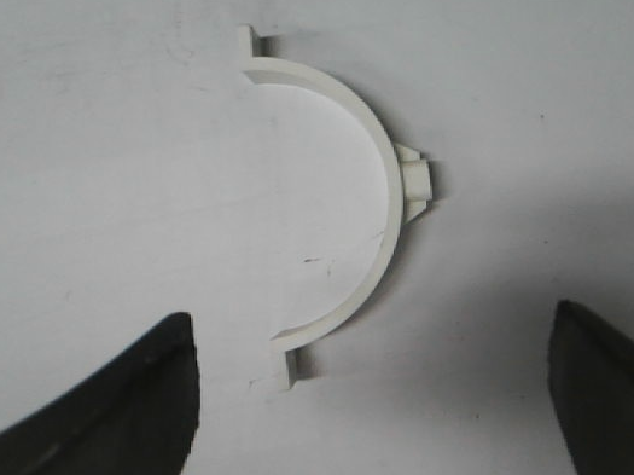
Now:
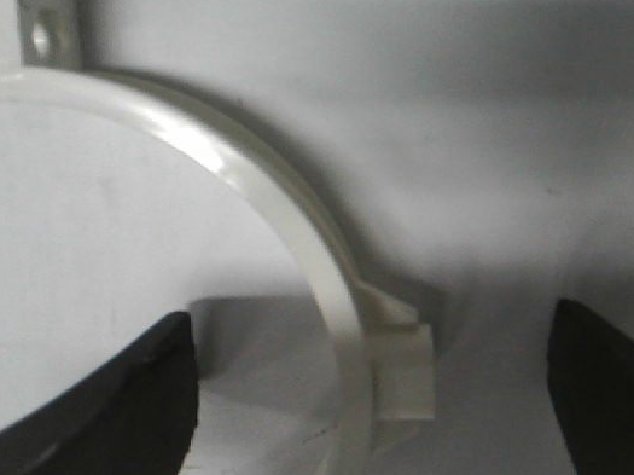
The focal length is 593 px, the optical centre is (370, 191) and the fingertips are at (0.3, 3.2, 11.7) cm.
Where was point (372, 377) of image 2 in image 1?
[403, 182]
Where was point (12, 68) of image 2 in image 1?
[249, 57]
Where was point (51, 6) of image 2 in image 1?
[256, 42]
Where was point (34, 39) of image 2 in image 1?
[255, 49]
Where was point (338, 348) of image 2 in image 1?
[388, 171]
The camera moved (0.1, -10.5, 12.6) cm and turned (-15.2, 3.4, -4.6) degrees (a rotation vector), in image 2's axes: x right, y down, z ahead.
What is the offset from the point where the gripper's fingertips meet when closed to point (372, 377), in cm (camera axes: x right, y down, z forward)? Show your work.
Same point in image 1: (403, 182)
Lens distortion: small
Corrected for the turn = (403, 182) rotated by (15.2, -3.4, 4.6) degrees = (375, 22)
Disparity in y = 22 - 377 = -355 px
Pixels from centre = 22 - 191 = -169 px
Depth = (focal length · move down - pixels from centre · move ahead) / disparity = (593 · (-10.5) - (-169) · 12.6) / (-355) = (-6226.5 - (-2129.4)) / (-355) = -4097.1 / (-355) = 11.5 cm
Right of the camera = (x - centre x) · depth / focal length = (372 - 370) · 11.5 / 593 = 0.0 cm
Down from the camera = (y - centre y) · depth / focal length = (377 - 191) · 11.5 / 593 = 3.6 cm
Offset = (right, down, depth) - fingertips = (0.0, 3.6, 11.5) - (0.3, 3.2, 11.7) = (-0.3, 0.4, -0.2) cm
If I closed now, would that point be between the fingertips? yes
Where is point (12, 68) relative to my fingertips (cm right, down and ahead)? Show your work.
Same point in image 1: (249, 57)
Lens distortion: small
Corrected for the turn = (249, 57) rotated by (15.2, -3.4, 4.6) degrees = (216, -139)
Disparity in y = -139 - 68 = -207 px
Pixels from centre = -139 - 191 = -330 px
Depth = (focal length · move down - pixels from centre · move ahead) / disparity = (593 · (-10.5) - (-330) · 12.6) / (-207) = (-6226.5 - (-4158)) / (-207) = -2068.5 / (-207) = 10.0 cm
Right of the camera = (x - centre x) · depth / focal length = (12 - 370) · 10.0 / 593 = -6.0 cm
Down from the camera = (y - centre y) · depth / focal length = (68 - 191) · 10.0 / 593 = -2.1 cm
Offset = (right, down, depth) - fingertips = (-6.0, -2.1, 10.0) - (0.3, 3.2, 11.7) = (-6.3, -5.3, -1.7) cm
If I closed now, would that point be between the fingertips? no
